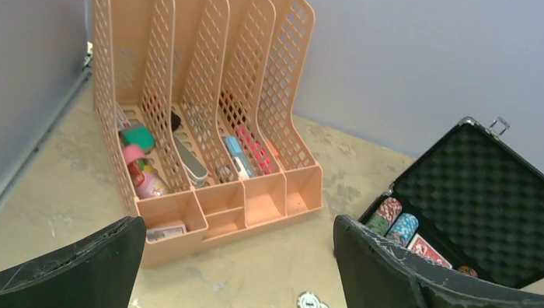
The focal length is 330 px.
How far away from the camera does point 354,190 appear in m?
0.735

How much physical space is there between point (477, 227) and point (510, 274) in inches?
4.18

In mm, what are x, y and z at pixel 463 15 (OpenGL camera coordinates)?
(352, 255, -639)

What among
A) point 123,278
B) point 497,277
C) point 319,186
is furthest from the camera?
point 497,277

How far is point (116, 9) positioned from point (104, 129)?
19.6 centimetres

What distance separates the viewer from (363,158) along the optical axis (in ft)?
2.677

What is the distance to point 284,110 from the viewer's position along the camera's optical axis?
2.156 ft

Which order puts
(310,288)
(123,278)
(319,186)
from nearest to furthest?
1. (123,278)
2. (310,288)
3. (319,186)

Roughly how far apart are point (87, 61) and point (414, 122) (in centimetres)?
75.3

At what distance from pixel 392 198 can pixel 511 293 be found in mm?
666

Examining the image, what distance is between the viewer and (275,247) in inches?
22.35

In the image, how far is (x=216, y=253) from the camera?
521 millimetres

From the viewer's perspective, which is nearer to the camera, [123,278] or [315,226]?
[123,278]

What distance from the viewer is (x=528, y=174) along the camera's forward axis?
1.911 feet

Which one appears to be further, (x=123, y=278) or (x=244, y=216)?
(x=244, y=216)

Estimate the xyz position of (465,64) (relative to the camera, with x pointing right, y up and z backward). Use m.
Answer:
(0.397, 0.182, -0.711)

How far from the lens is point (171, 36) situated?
0.446 m

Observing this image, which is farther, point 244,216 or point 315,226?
point 315,226

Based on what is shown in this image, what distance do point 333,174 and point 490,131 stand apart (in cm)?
29.7

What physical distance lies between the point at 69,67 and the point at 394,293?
2.289ft

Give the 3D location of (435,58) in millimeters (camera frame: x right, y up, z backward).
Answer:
(333, 194, -704)

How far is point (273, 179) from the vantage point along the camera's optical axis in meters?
0.563

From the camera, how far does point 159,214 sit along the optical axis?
1.566 ft
